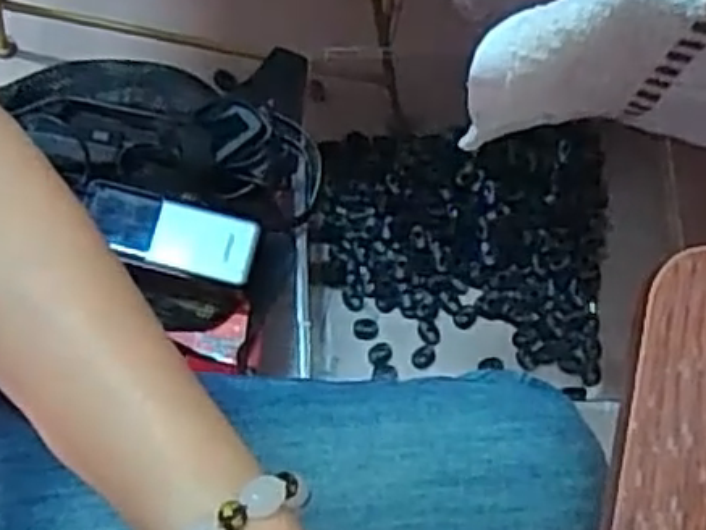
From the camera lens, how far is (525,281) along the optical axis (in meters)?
0.863

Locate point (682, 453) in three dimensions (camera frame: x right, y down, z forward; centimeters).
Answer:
(11.3, 6.4, 33.7)

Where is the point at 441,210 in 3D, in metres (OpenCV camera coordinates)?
(0.079, -0.048, 0.864)

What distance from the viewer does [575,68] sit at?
46.4cm

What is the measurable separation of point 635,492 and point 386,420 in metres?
0.152

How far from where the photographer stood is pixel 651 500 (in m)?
0.331

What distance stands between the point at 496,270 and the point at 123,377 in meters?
0.610

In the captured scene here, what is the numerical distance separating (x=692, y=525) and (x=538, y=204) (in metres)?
0.556

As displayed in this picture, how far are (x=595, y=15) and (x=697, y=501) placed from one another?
0.208 m

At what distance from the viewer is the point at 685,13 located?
0.413 meters

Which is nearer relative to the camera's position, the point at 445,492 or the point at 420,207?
the point at 445,492

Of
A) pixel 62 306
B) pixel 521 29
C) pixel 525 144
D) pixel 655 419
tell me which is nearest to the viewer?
pixel 62 306

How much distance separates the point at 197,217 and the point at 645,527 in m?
0.424

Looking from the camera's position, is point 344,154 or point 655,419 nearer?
point 655,419

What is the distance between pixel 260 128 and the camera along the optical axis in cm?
69.2

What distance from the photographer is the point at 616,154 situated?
0.849 meters

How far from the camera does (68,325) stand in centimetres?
29.0

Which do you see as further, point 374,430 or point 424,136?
point 424,136

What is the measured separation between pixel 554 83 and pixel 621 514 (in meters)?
0.233

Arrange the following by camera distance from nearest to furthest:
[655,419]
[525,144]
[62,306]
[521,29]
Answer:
1. [62,306]
2. [655,419]
3. [521,29]
4. [525,144]

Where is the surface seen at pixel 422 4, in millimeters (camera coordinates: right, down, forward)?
(68, -254, 950)

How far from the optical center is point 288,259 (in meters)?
0.725

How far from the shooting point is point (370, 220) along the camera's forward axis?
2.852 ft
